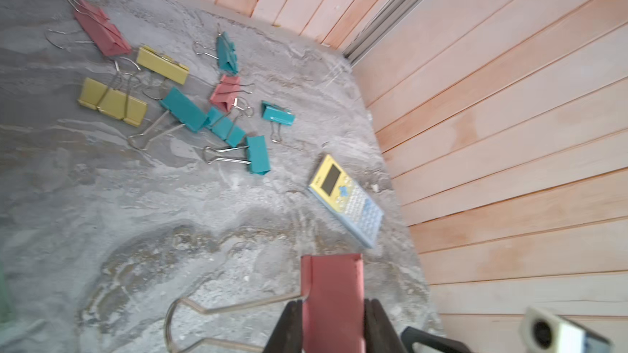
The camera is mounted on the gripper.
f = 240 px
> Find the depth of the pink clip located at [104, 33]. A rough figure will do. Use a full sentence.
The pink clip located at [104, 33] sits 26 centimeters from the camera.
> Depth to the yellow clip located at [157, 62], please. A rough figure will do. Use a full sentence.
The depth of the yellow clip located at [157, 62] is 28 centimeters.
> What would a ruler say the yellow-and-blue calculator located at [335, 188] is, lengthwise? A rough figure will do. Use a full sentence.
In real life, the yellow-and-blue calculator located at [335, 188] is about 16 centimeters long.
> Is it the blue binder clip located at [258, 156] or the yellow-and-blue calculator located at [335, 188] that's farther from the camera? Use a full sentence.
Between the blue binder clip located at [258, 156] and the yellow-and-blue calculator located at [335, 188], the object deeper in the scene is the yellow-and-blue calculator.
